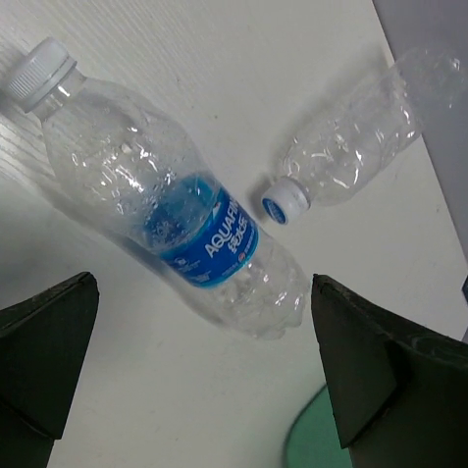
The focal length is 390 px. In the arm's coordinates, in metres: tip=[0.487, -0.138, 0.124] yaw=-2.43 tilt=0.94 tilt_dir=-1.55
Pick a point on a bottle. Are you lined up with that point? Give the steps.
Bottle: at (124, 161)
Spot straight below the gripper: (91, 237)
Error right in the picture ≈ 0.004 m
Error up in the picture ≈ 0.045 m
Picture right, in the arm's axes = (cos(yaw), sin(yaw)) = (cos(-2.43), sin(-2.43)) = (-0.757, -0.653)
Picture up, in the arm's axes = (-sin(yaw), cos(yaw)) = (0.653, -0.757)
Move = error right × picture right + error up × picture up = 0.004 × (-0.757, -0.653) + 0.045 × (0.653, -0.757) = (0.026, -0.037) m
Goal = tip + move = (0.487, -0.138) + (0.026, -0.037) = (0.513, -0.175) m
Length of the move = √(0.026² + (-0.037)²) = 0.045 m
Lined up (within 0.02 m)? 0.045 ≥ 0.02, so no
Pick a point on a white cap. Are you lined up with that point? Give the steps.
White cap: at (48, 64)
Spot straight below the gripper: (91, 237)
Error right in the picture ≈ -0.032 m
Error up in the picture ≈ 0.084 m
Picture right, in the arm's axes = (cos(yaw), sin(yaw)) = (cos(-2.43), sin(-2.43)) = (-0.757, -0.653)
Picture up, in the arm's axes = (-sin(yaw), cos(yaw)) = (0.653, -0.757)
Move = error right × picture right + error up × picture up = -0.032 × (-0.757, -0.653) + 0.084 × (0.653, -0.757) = (0.079, -0.043) m
Goal = tip + move = (0.487, -0.138) + (0.079, -0.043) = (0.566, -0.181) m
Length of the move = √(0.079² + (-0.043)²) = 0.090 m
Lined up (within 0.02 m)? 0.090 ≥ 0.02, so no
